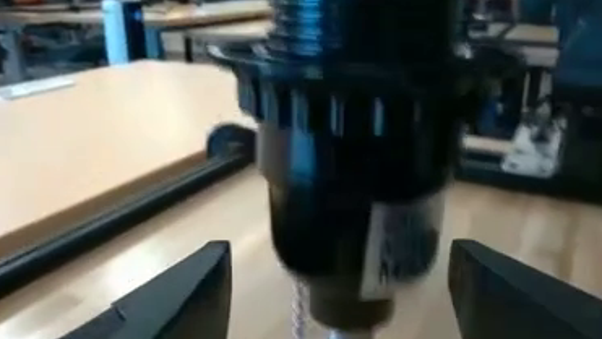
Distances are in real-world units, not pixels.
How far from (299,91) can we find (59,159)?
2.376 ft

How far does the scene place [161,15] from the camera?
240.1 cm

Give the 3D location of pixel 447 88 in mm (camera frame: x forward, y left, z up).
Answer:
(88, -24, 14)

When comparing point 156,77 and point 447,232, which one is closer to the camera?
point 447,232

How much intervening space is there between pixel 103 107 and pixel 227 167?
0.510 metres

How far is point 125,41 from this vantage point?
2.143 metres

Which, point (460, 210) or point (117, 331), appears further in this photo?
point (460, 210)

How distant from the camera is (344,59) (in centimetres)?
9.0

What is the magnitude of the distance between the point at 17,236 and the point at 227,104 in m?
0.548

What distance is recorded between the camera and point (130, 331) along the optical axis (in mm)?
65

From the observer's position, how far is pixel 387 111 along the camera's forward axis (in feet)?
0.286

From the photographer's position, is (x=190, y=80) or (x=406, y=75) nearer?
(x=406, y=75)

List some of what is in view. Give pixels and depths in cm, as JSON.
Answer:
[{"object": "black socket", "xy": [361, 153], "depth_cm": 9.1}]

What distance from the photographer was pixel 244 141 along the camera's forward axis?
0.658 m

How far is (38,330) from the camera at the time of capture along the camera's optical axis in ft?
1.130

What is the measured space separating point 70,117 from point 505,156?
0.734 metres

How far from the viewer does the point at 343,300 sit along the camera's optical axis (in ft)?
0.348

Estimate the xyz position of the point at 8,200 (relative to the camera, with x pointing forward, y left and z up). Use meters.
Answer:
(0.596, 0.333, -0.035)
